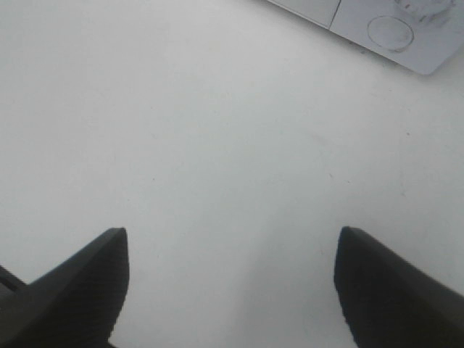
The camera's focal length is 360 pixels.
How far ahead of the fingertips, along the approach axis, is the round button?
0.203 metres ahead.
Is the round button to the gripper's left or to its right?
Easy: right.
